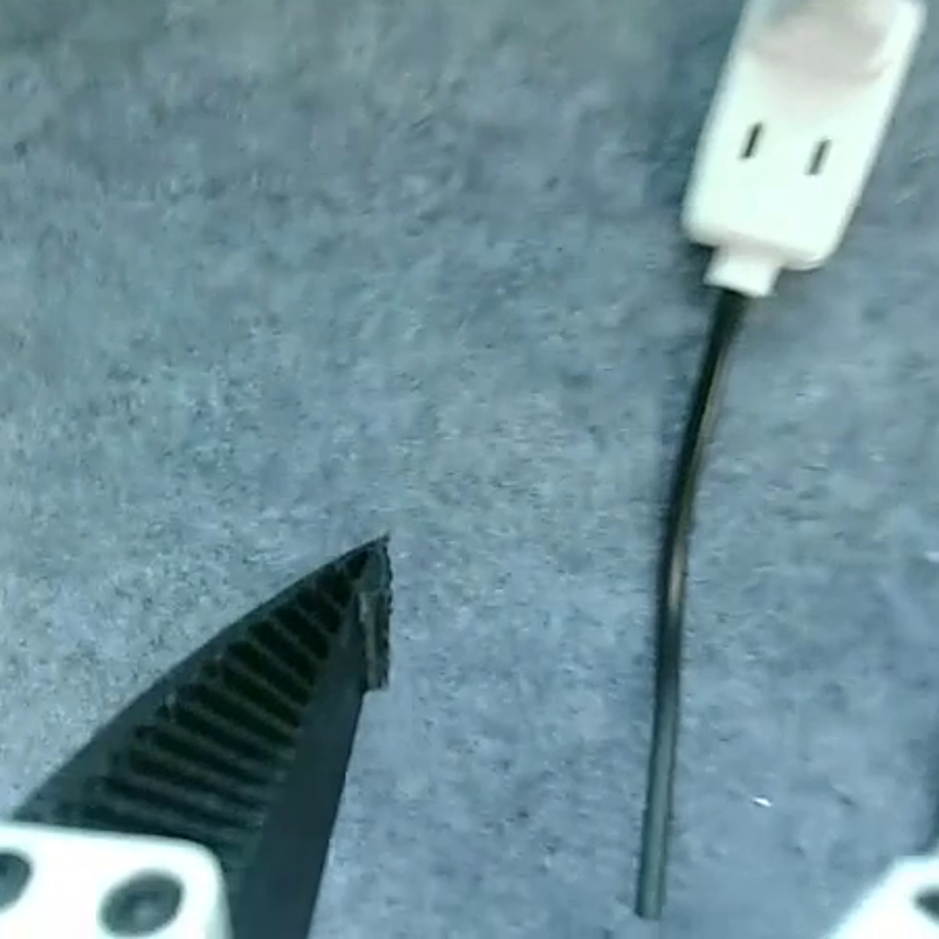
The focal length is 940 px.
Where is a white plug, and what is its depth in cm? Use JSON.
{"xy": [829, 23], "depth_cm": 15.1}
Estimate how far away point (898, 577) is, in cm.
18.8
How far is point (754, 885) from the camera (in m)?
0.200
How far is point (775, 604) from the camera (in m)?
0.195
